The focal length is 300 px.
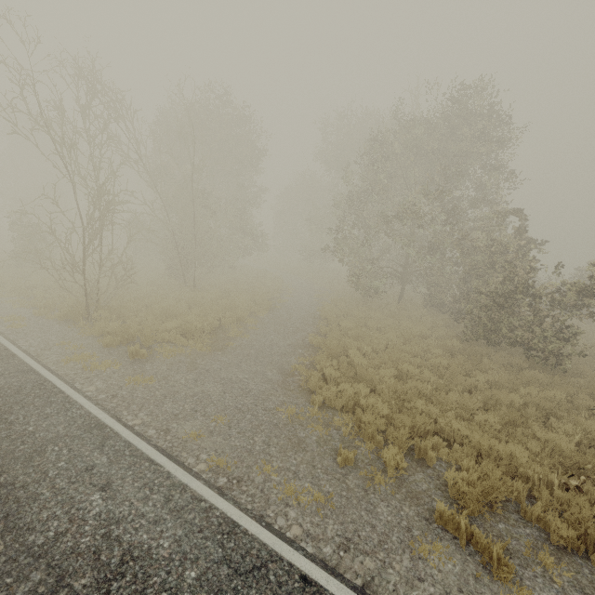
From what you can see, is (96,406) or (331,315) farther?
(331,315)

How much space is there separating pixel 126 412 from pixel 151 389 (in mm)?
1053

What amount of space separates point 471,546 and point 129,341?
1047cm

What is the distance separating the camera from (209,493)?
467cm

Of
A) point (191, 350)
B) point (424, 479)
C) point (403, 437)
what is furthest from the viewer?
point (191, 350)

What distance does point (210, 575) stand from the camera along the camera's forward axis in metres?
3.54

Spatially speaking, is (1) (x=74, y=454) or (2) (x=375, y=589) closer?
(2) (x=375, y=589)

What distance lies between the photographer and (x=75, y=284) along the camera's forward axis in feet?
52.7

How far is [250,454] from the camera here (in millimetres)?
5773

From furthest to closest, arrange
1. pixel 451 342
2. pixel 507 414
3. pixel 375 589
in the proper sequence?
pixel 451 342 > pixel 507 414 > pixel 375 589

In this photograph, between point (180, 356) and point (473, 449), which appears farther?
point (180, 356)

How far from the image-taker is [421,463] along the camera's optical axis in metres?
6.01

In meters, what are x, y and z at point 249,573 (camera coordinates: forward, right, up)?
(3.62, -0.58, -3.36)

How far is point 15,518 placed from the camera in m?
3.91

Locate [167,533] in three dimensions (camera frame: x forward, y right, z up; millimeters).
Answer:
(3965, -1728, -3141)

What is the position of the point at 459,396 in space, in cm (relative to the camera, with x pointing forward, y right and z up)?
(855, 466, -284)

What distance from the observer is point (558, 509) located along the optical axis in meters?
4.96

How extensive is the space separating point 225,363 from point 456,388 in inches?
287

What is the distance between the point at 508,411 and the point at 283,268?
2726 centimetres

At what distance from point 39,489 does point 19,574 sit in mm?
1267

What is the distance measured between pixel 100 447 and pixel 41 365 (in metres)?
4.27

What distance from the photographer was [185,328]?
11.5 m

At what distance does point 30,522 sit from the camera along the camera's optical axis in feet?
12.7
